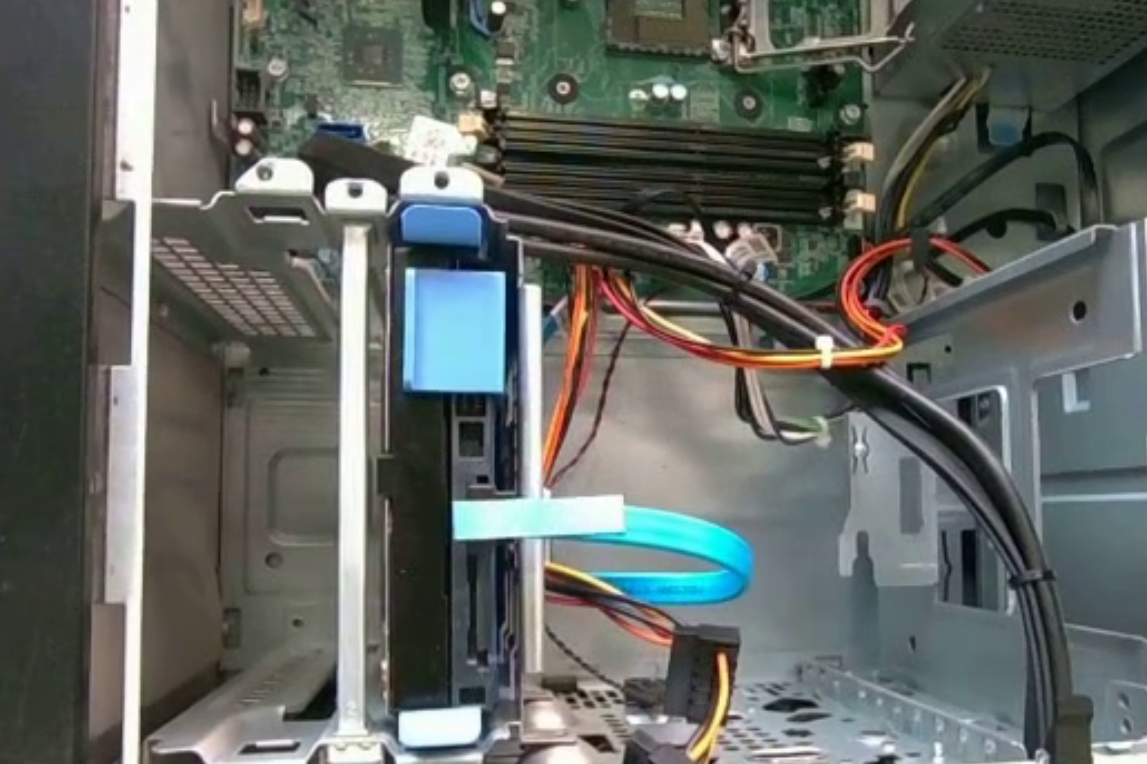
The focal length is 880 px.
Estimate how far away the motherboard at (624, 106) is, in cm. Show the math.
Actual size ~ 24.5 cm
Edge pixels: (232, 106), (865, 106)
Size in the image = 865 - 232 = 633 px
Distance from the camera = focal length * actual size / size in the image = 880 * 24.5 / 633 = 34.1 cm
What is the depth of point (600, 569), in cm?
35.0
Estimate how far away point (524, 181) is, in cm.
33.0
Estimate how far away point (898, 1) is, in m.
0.333
